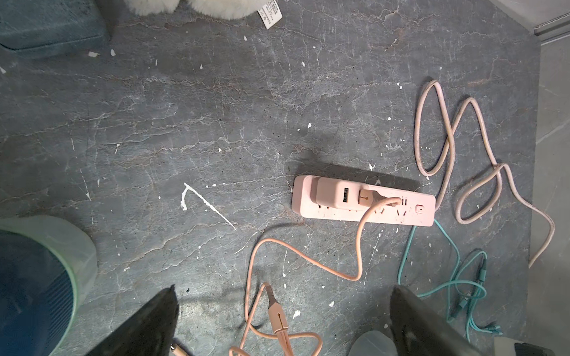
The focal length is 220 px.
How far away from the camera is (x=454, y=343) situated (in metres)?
0.066

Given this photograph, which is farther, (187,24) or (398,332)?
(187,24)

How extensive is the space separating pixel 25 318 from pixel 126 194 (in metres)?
0.106

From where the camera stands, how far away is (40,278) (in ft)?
0.384

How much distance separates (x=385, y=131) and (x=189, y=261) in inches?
11.73

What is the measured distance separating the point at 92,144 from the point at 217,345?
0.714 feet

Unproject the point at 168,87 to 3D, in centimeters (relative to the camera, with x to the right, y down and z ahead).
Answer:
(-11.0, -8.1, 21.0)

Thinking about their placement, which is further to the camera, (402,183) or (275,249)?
(402,183)

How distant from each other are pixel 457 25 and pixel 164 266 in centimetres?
56.6

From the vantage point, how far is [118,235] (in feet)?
0.645

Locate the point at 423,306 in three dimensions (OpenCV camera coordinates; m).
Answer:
(0.050, 0.043, 0.081)

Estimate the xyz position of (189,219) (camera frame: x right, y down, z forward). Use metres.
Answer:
(-0.094, 0.038, 0.220)

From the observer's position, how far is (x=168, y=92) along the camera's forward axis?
0.690 ft

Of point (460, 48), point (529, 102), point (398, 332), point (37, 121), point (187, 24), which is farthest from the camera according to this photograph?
point (529, 102)

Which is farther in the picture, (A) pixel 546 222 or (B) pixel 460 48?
(A) pixel 546 222

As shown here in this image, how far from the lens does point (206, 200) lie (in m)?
0.226

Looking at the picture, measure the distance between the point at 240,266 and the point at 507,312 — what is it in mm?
614

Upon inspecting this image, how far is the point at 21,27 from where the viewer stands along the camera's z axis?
147mm

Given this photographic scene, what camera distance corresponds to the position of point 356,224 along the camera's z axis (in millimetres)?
309

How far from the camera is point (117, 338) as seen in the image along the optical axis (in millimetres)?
68

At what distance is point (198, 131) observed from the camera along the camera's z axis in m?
0.221

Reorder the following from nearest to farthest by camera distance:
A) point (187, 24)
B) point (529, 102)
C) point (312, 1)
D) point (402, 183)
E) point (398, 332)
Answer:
1. point (398, 332)
2. point (187, 24)
3. point (312, 1)
4. point (402, 183)
5. point (529, 102)

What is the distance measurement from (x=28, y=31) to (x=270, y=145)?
0.649 ft
